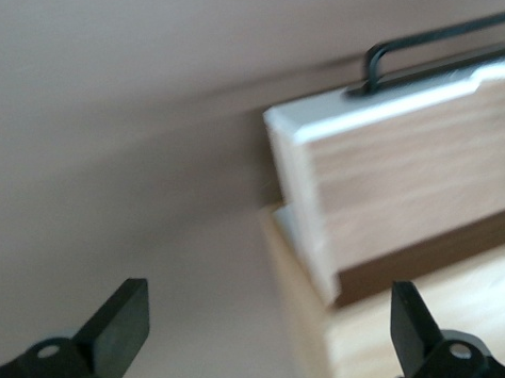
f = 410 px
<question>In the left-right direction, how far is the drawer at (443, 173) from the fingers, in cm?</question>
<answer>14.9 centimetres right, approximately.</answer>
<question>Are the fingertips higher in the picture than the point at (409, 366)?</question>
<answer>Yes.</answer>
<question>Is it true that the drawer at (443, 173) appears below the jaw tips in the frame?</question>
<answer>No.</answer>
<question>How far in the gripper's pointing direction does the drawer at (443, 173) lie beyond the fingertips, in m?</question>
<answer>That'd be 0.229 metres.</answer>
